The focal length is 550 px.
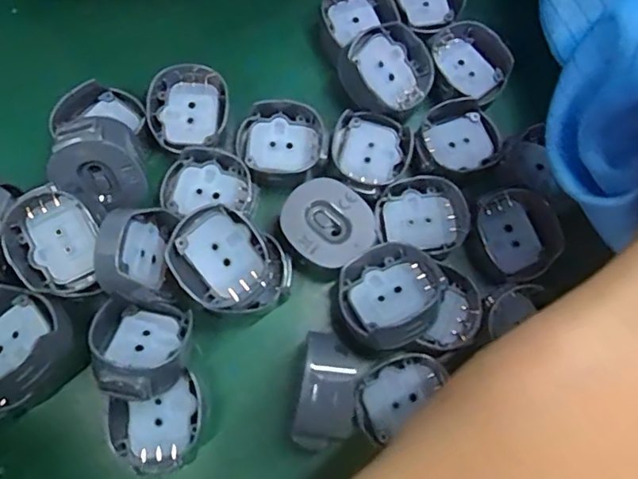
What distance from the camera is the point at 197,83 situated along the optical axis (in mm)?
177

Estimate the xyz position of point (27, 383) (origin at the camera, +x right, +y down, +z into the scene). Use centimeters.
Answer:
(-7.3, 3.6, 13.8)

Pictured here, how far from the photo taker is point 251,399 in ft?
0.54

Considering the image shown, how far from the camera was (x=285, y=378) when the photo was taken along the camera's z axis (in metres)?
0.17

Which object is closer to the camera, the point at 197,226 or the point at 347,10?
the point at 197,226

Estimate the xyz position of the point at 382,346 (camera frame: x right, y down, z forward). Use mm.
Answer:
(18, 30, 152)

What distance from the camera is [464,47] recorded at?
0.19 metres

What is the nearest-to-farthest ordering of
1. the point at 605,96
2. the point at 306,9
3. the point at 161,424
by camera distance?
the point at 605,96, the point at 161,424, the point at 306,9

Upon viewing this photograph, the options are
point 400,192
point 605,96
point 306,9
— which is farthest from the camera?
point 306,9

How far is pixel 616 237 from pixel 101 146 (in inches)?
5.34

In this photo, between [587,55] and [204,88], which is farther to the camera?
[204,88]

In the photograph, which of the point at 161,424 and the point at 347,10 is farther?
the point at 347,10

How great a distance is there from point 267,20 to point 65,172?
0.09m

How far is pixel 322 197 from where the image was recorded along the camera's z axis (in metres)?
0.16

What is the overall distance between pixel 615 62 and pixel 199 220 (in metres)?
0.11

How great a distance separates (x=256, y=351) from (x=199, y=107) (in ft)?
0.26

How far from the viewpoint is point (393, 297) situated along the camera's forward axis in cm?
15.2

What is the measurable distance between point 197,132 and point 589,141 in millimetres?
111

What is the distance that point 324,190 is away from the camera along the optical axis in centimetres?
16.3

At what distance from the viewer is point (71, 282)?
15.1cm

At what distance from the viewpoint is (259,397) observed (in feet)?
0.54

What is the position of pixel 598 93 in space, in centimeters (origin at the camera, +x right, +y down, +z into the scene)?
(5.8, -3.0, 11.4)
